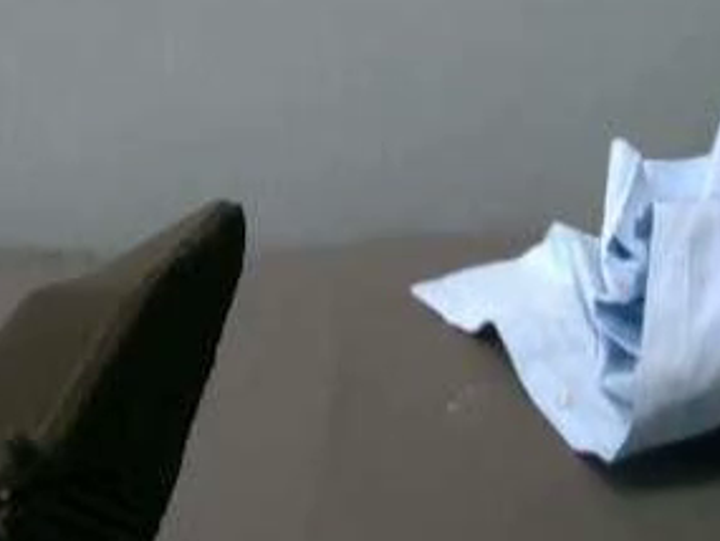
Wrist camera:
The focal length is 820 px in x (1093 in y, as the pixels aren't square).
Prompt: More than 100 cm between the camera and point 188,21?
A: No B: Yes
Response: A: No

Prompt: More than 190 cm between the camera and point 365,226?
A: No B: Yes
Response: A: No

Prompt: More than 30 cm between the camera and point 375,418?
A: No B: Yes
Response: B: Yes

Prompt: More than 20 cm between the camera and point 486,433?
A: Yes B: No
Response: A: Yes

